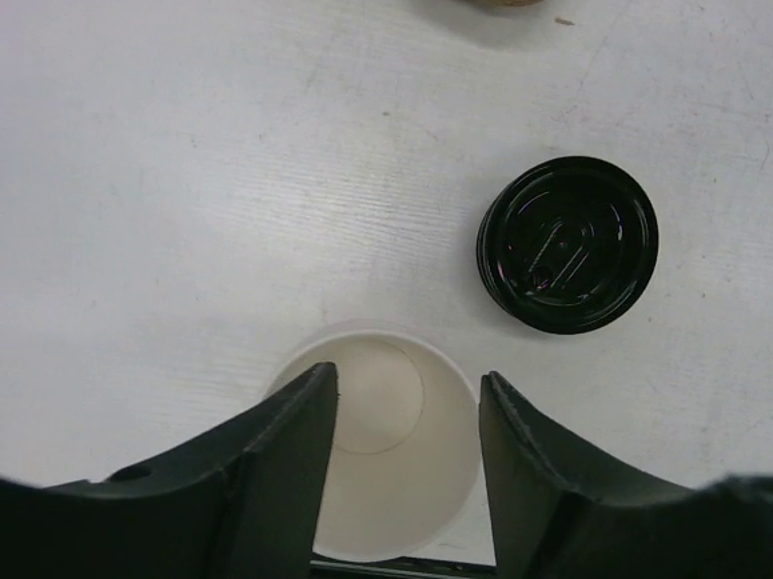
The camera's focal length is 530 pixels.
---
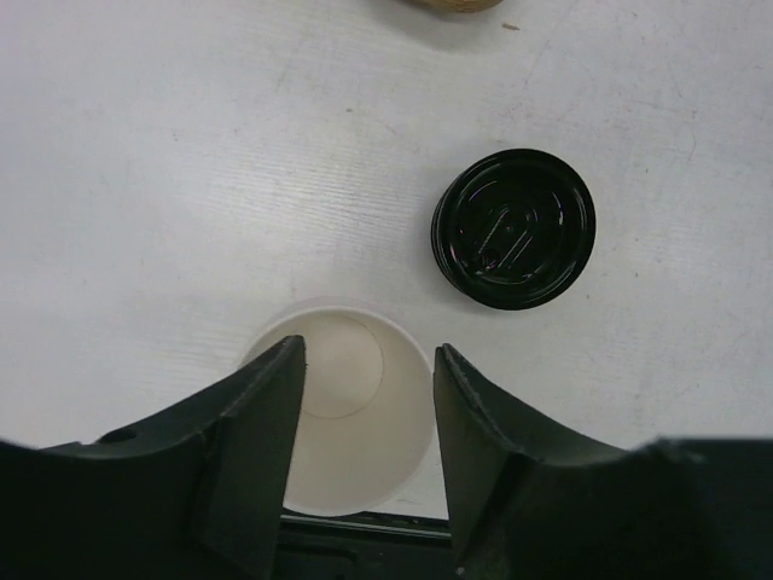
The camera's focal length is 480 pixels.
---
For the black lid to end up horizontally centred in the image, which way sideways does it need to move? left
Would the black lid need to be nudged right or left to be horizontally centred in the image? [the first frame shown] left
